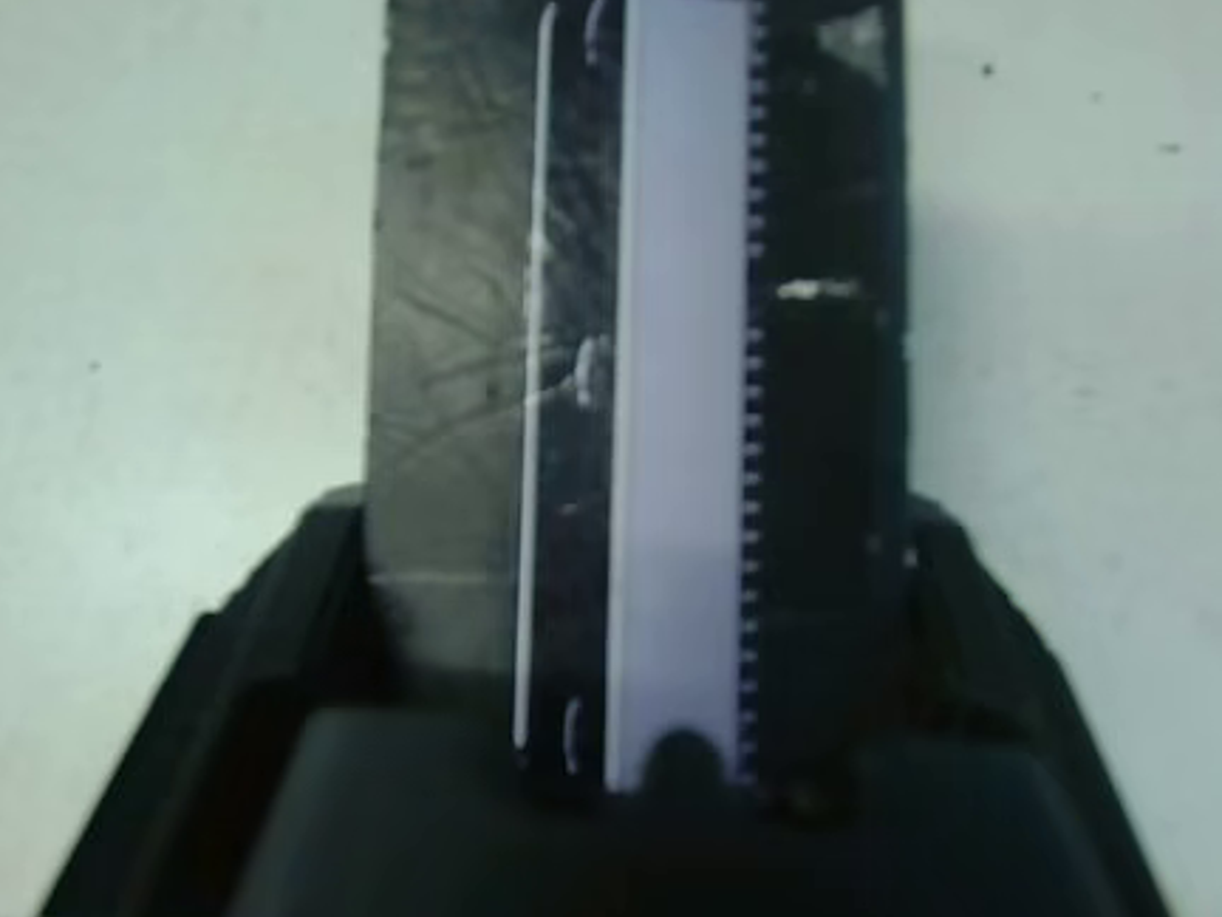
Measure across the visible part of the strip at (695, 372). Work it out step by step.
Actual size ≈ 1.4 cm
Edge pixels: (616, 371), (746, 373)
Size in pixels = √((746 − 616)² + (373 − 371)²) = 130 px
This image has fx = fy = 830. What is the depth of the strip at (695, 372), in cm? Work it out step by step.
Distance = focal length × actual size / size in pixels = 830 × 1.4 / 130 = 8.9 cm
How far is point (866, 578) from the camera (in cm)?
8.5
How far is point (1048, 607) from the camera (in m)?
0.109
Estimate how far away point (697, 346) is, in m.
0.087
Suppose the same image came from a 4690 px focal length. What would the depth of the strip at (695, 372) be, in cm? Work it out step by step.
Distance = focal length × actual size / size in pixels = 4690 × 1.4 / 130 = 50.5 cm
